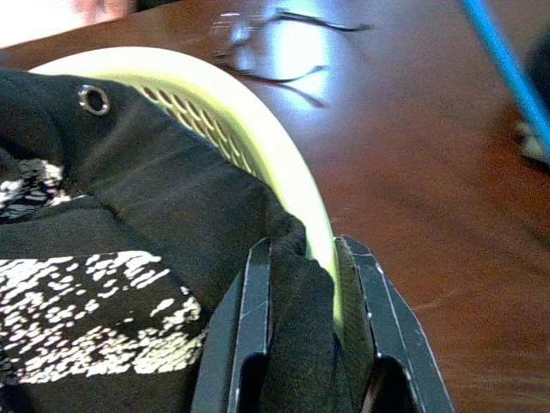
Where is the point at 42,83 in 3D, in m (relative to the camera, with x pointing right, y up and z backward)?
(-0.094, 0.049, -0.141)

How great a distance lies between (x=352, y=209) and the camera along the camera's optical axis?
263mm

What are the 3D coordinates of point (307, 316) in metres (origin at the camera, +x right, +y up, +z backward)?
(0.007, -0.025, -0.082)

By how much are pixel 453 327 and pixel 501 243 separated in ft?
0.228

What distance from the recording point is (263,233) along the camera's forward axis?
0.124 meters

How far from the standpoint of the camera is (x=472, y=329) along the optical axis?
0.663 ft

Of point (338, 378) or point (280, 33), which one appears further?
point (280, 33)

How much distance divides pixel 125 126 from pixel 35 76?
0.040 meters

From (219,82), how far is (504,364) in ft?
0.674

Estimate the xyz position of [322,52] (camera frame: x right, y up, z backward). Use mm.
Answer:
(49, 168, -387)

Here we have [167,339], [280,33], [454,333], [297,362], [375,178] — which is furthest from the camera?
[280,33]

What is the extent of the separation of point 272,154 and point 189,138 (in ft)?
0.155

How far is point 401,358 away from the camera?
0.066 metres

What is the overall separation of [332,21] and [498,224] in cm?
30.7

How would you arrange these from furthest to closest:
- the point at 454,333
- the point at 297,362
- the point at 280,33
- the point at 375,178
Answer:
the point at 280,33, the point at 375,178, the point at 454,333, the point at 297,362

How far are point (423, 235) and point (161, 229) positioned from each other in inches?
7.12

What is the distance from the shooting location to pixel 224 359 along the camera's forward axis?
6.6 centimetres

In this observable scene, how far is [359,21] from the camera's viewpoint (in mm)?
411

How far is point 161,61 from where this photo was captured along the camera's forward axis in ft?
0.514

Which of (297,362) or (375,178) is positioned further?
(375,178)

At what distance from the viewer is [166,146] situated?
5.92 inches

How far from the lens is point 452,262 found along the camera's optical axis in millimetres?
226

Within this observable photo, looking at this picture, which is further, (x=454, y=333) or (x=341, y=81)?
(x=341, y=81)
